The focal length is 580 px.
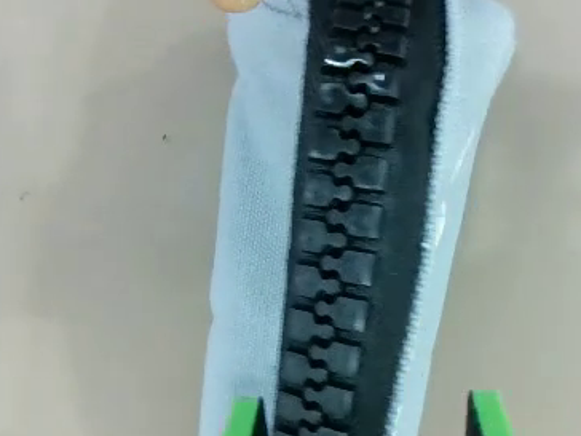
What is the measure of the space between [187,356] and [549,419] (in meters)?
0.136

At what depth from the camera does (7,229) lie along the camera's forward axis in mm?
204

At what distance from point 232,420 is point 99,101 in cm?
12.1

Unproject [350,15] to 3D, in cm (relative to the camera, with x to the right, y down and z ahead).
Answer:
(1.0, -3.8, 10.4)

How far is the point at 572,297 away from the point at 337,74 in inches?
5.20

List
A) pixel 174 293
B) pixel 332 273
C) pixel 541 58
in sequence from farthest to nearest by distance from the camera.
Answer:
1. pixel 174 293
2. pixel 541 58
3. pixel 332 273

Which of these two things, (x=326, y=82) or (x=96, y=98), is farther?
(x=96, y=98)

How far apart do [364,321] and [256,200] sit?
7.2 cm

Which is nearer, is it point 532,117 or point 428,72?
point 428,72

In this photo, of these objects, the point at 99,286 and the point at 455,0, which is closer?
the point at 455,0

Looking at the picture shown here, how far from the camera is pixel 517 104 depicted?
17.8 cm

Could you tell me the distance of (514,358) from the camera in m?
0.190

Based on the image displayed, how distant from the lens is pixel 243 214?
6.48 inches

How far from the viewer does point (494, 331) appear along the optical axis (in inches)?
7.44

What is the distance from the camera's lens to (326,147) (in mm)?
103

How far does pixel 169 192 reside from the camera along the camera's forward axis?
0.194 metres

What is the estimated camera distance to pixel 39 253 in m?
0.203

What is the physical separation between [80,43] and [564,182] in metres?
0.173

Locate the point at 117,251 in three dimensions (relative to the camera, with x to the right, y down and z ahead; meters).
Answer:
(-0.061, 0.011, 0.200)

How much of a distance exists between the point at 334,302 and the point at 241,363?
76mm

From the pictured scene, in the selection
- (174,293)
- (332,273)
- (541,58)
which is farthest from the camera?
(174,293)

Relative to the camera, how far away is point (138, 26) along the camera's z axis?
0.187 m

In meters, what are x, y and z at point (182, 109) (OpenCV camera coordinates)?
(-0.036, -0.036, 0.190)
